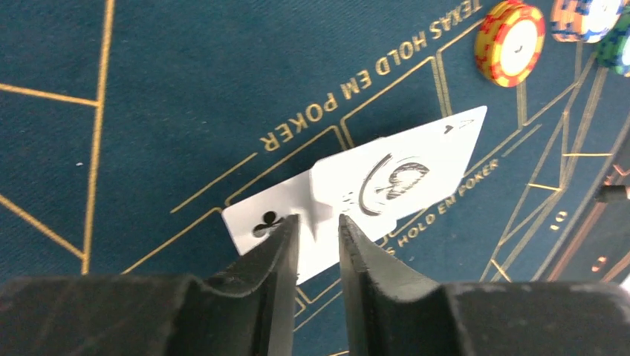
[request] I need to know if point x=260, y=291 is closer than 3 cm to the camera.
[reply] no
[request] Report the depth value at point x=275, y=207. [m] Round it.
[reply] Roughly 0.15 m.
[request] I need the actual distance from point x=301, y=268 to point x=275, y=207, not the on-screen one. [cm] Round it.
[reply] It's about 4 cm.
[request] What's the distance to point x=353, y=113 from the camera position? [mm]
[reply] Approximately 150 mm.
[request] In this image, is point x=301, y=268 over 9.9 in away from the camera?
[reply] no
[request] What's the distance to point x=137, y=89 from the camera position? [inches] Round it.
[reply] I'd estimate 4 in.
